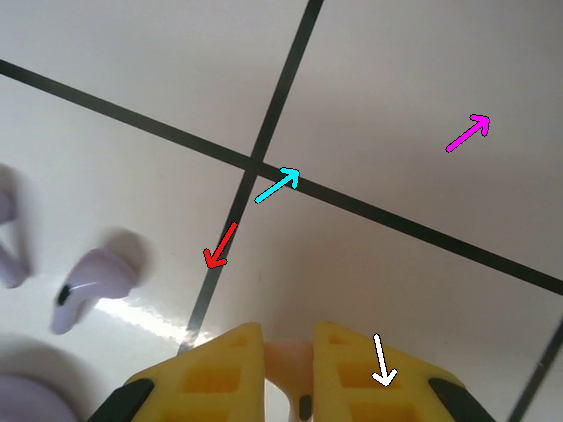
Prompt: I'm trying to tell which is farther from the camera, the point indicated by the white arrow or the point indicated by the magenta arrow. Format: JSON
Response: {"value": "point indicated by the magenta arrow"}

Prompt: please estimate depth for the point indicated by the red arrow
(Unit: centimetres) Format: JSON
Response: {"value_cm": 10}

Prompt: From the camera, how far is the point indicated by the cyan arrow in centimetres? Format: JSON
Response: {"value_cm": 10}

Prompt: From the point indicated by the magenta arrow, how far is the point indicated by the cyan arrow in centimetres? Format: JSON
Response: {"value_cm": 5}

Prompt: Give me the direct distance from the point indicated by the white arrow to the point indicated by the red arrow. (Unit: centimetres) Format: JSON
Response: {"value_cm": 6}

